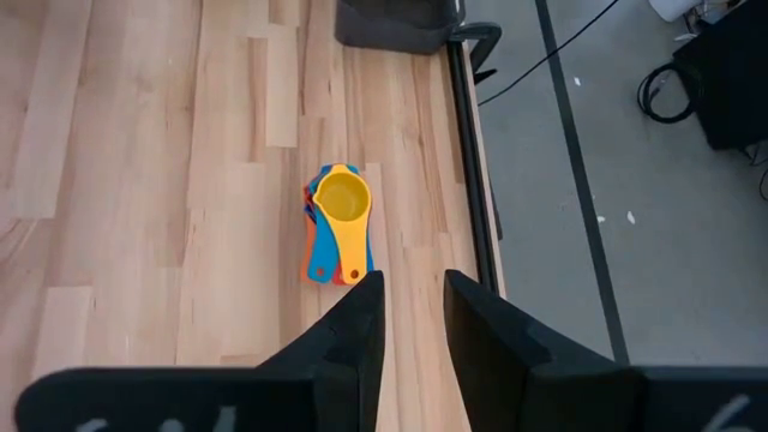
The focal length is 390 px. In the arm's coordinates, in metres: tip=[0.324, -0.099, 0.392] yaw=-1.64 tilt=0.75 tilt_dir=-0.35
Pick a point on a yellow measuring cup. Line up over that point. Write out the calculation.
Yellow measuring cup: at (342, 197)
Spot straight below the gripper: (306, 344)
Error right in the picture ≈ 0.027 m
Error up in the picture ≈ 0.169 m
Picture right, in the arm's axes = (cos(yaw), sin(yaw)) = (cos(-1.64), sin(-1.64)) = (-0.069, -0.998)
Picture up, in the arm's axes = (-sin(yaw), cos(yaw)) = (0.998, -0.069)
Move = error right * picture right + error up * picture up = 0.027 * (-0.069, -0.998) + 0.169 * (0.998, -0.069) = (0.167, -0.039) m
New position = tip + move = (0.324, -0.099) + (0.167, -0.039) = (0.491, -0.138) m
Length of the move = sqrt(0.167^2 + (-0.039)^2) = 0.171 m
Lined up before moving (within 0.02 m)? 0.171 >= 0.02, so no
